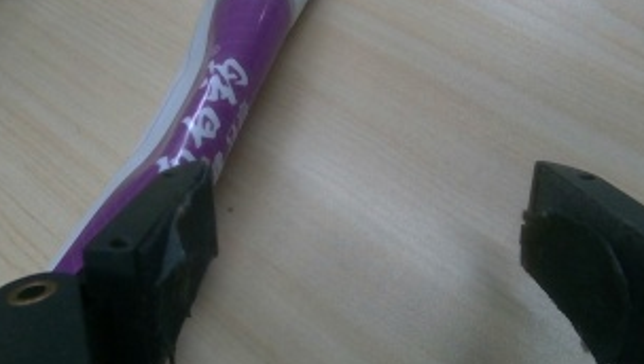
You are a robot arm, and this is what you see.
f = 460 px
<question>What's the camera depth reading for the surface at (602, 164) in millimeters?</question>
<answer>132 millimeters</answer>
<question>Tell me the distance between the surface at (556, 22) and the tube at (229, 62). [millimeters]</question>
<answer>111 millimeters</answer>
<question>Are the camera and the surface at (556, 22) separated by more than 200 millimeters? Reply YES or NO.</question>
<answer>NO</answer>
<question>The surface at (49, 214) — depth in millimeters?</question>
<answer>142 millimeters</answer>
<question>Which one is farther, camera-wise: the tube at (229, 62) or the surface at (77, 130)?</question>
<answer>the surface at (77, 130)</answer>
